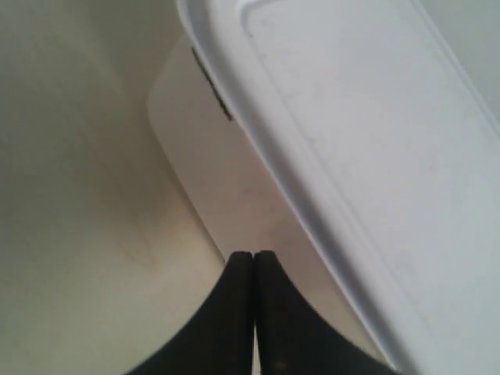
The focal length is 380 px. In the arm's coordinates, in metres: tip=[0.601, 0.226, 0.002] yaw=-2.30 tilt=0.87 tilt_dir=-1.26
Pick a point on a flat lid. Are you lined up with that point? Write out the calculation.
Flat lid: pixel (351, 117)
Going straight down, the gripper lands at: (209, 286)
Error right in the image ≈ 0.019 m
Error up in the image ≈ 0.051 m
Image right, in the arm's axes = (cos(yaw), sin(yaw)) = (cos(-2.30), sin(-2.30)) = (-0.666, -0.746)
Image up, in the arm's axes = (-sin(yaw), cos(yaw)) = (0.746, -0.666)
Move = error right × image right + error up × image up = 0.019 × (-0.666, -0.746) + 0.051 × (0.746, -0.666) = (0.025, -0.048) m
Goal = tip + move = (0.601, 0.226) + (0.025, -0.048) = (0.626, 0.178) m
Length of the move = √(0.025² + (-0.048)²) = 0.054 m
Lined up (within 0.02 m)? 0.054 ≥ 0.02, so no
